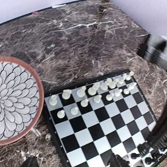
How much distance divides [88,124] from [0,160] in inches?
8.11

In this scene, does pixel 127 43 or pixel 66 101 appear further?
pixel 127 43

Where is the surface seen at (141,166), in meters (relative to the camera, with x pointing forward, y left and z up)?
(0.294, -0.142, -0.194)

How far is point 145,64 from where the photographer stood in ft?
1.635

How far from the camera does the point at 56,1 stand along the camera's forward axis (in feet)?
1.779

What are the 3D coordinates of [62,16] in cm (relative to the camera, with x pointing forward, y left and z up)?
(49.7, 7.4, 24.4)

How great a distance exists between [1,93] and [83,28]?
34.8 cm

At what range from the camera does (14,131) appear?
0.259 meters

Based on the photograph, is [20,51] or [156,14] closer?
[20,51]

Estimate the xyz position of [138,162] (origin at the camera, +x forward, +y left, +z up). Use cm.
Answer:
(29.9, -13.5, -18.7)

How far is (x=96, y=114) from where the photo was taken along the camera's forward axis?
13.01 inches

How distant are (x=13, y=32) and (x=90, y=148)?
394 millimetres

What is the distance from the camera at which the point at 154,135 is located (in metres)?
0.161

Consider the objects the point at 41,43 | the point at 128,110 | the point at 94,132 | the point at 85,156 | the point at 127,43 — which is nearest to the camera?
the point at 85,156

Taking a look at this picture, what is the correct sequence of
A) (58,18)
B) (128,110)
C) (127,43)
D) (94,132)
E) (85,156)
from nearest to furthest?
(85,156), (94,132), (128,110), (58,18), (127,43)

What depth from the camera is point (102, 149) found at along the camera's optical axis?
11.63 inches

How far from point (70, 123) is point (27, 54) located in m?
0.220

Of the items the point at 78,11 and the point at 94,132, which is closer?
the point at 94,132

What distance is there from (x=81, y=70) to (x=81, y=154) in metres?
0.218

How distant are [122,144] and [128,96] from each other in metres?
0.132

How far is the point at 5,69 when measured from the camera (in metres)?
0.319

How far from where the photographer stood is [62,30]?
0.461 metres

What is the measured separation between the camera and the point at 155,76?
1.586ft
